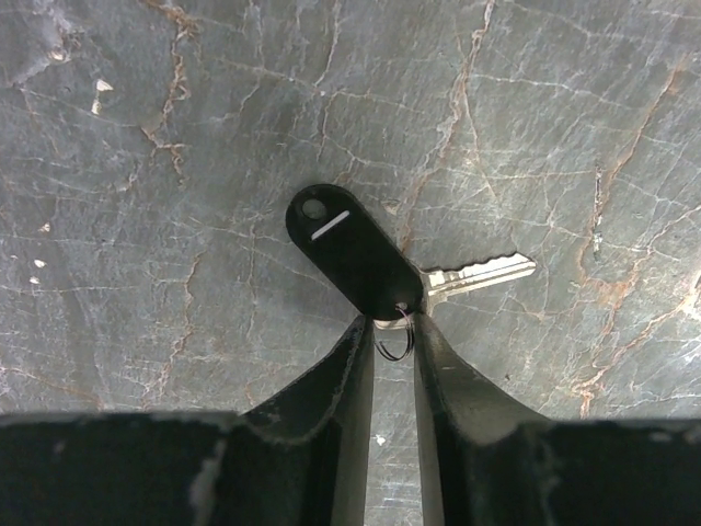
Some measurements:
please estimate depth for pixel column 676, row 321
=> About 0.148 meters.
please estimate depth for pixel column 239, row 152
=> About 0.123 meters.
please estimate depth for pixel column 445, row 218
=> About 0.131 meters.
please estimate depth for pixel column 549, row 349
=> About 0.158 meters.
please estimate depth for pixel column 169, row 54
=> About 0.111 meters.
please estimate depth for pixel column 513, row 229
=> About 0.132 meters.
